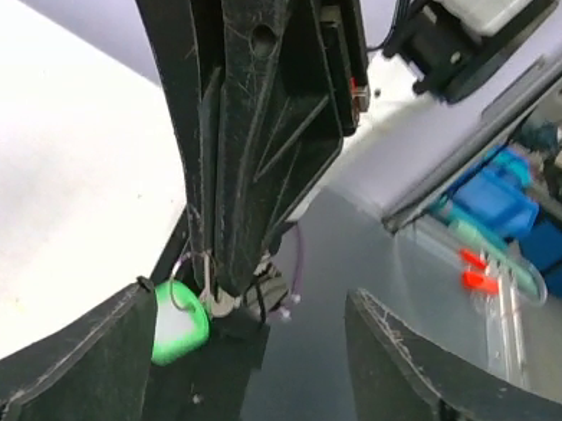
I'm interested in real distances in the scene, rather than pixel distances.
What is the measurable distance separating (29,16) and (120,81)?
15.3cm

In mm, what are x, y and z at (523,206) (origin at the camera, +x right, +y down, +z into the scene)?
(478, -8, 1124)

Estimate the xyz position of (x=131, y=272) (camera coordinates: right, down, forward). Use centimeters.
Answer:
(-17.0, 7.0, 63.7)

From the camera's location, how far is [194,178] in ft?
0.597

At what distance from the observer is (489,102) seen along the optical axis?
0.810 metres

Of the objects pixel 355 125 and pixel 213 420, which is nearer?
pixel 355 125

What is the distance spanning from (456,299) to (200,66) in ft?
2.776

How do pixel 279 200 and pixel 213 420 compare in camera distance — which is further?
pixel 213 420

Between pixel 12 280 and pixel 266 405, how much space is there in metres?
0.304

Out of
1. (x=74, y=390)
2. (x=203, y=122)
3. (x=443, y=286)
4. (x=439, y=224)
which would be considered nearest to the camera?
(x=74, y=390)

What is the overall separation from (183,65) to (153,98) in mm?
678

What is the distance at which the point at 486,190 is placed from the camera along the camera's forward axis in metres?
1.120

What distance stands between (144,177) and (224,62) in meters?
0.564

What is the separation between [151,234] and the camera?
682 millimetres

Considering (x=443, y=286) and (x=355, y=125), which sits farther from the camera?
(x=443, y=286)

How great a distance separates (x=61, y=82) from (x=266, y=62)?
2.166ft

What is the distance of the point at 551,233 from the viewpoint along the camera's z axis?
6.359 feet

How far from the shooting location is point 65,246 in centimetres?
61.1

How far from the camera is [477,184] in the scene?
1117 millimetres

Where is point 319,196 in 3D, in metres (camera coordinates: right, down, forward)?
(0.061, -0.022, 0.906)

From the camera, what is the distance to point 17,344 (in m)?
0.523

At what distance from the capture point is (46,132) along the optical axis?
2.258ft

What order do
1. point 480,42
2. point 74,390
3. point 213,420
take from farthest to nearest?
point 213,420, point 480,42, point 74,390
